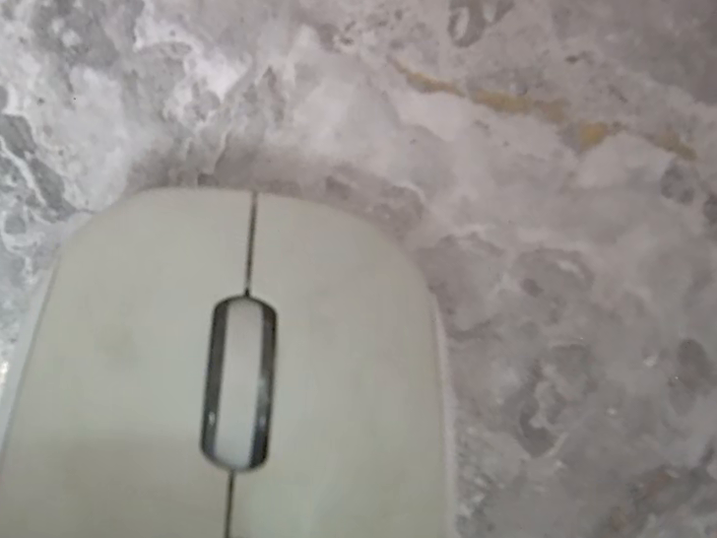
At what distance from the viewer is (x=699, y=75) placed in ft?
0.385

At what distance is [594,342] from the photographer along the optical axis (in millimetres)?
120

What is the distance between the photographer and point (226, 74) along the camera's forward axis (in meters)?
0.104

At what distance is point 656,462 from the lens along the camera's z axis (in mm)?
124

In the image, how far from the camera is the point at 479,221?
0.375ft

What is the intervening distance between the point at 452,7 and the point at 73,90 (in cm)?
6.1

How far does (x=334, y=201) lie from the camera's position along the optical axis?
0.359ft

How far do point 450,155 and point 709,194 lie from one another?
0.041 metres

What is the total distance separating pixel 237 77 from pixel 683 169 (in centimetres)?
7.2

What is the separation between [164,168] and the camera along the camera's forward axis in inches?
4.08

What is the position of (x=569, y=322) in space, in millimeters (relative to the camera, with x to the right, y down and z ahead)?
(33, 8, 119)

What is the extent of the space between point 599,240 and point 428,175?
1.15 inches

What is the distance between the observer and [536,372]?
11.9 centimetres

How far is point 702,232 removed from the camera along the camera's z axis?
0.395ft

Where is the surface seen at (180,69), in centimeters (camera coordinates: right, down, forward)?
(-2.9, -3.0, 10.2)

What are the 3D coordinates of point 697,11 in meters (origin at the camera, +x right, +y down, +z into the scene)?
(0.050, -0.037, 0.116)
